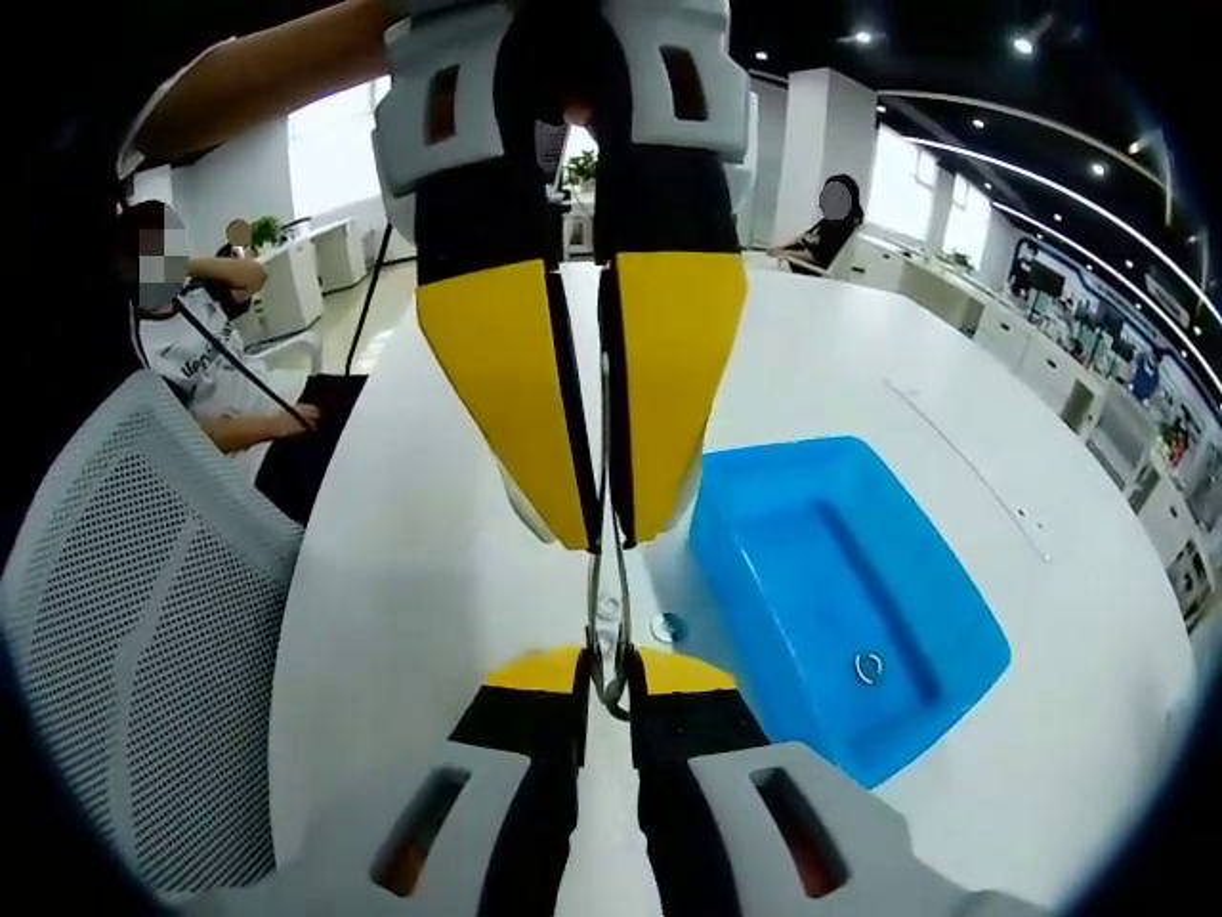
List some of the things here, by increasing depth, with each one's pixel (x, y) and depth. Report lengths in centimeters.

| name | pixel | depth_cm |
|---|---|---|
| blue plastic tray | [860, 637] | 17.3 |
| green potted plant | [581, 169] | 242.8 |
| white cabinet | [871, 264] | 248.3 |
| white cabinet | [338, 247] | 273.2 |

